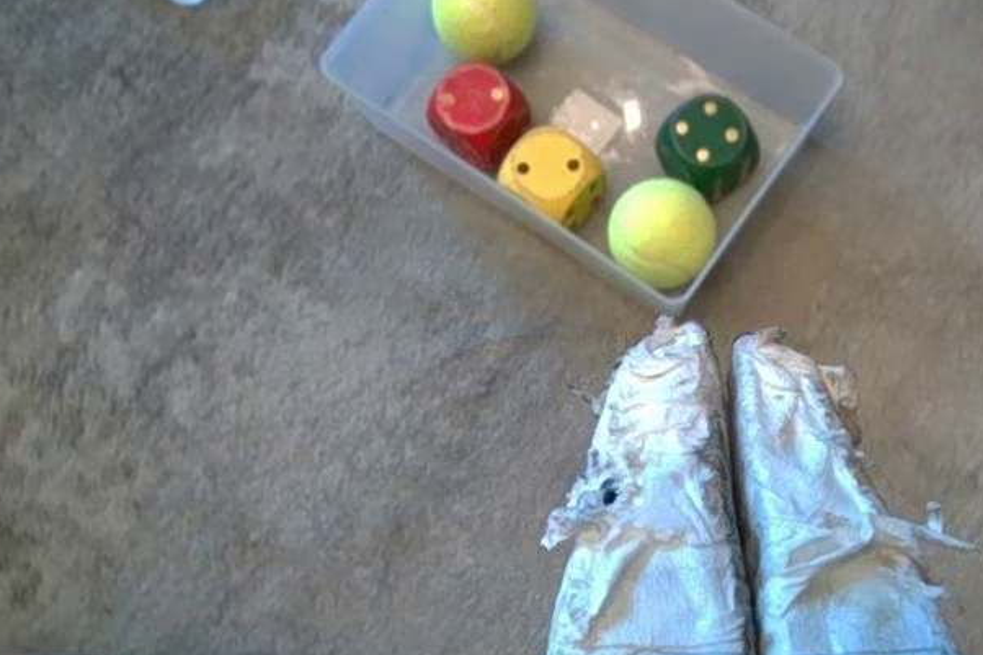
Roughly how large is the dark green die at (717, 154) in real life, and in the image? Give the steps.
True size ≈ 6.1 cm
Endpoints: (673, 111), (744, 181)
Size in pixels = √((744 − 673)² + (181 − 111)²) = 100 px
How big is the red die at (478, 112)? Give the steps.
True size ≈ 5.8 cm
Endpoints: (438, 82), (515, 140)
Size in pixels = √((515 − 438)² + (140 − 82)²) = 96 px
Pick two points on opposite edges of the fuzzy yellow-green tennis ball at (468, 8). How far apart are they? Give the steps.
True size ≈ 6.6 cm
Endpoints: (431, 8), (536, 8)
Size in pixels = 536 − 431 = 105 px
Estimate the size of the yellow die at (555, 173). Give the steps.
True size ≈ 6.1 cm
Endpoints: (514, 146), (598, 202)
Size in pixels = √((598 − 514)² + (202 − 146)²) = 101 px
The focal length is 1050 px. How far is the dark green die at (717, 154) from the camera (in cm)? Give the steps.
Depth = focal length × true size / size in pixels = 1050 × 6.1 / 100 = 64.0 cm
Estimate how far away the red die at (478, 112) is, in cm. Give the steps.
Depth = focal length × true size / size in pixels = 1050 × 5.8 / 96 = 63.4 cm
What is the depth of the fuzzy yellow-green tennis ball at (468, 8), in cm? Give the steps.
Depth = focal length × true size / size in pixels = 1050 × 6.6 / 105 = 66.0 cm
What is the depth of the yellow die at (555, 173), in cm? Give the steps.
Depth = focal length × true size / size in pixels = 1050 × 6.1 / 101 = 63.4 cm
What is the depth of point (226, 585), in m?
0.653
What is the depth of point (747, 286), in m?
0.677
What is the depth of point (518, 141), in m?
0.674
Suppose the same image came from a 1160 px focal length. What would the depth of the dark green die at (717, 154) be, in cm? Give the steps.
Depth = focal length × true size / size in pixels = 1160 × 6.1 / 100 = 70.8 cm
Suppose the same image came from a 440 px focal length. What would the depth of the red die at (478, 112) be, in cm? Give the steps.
Depth = focal length × true size / size in pixels = 440 × 5.8 / 96 = 26.6 cm
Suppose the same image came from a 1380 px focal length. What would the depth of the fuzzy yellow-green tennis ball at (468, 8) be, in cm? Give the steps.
Depth = focal length × true size / size in pixels = 1380 × 6.6 / 105 = 86.7 cm
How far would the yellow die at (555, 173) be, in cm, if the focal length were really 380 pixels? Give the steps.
Depth = focal length × true size / size in pixels = 380 × 6.1 / 101 = 23.0 cm
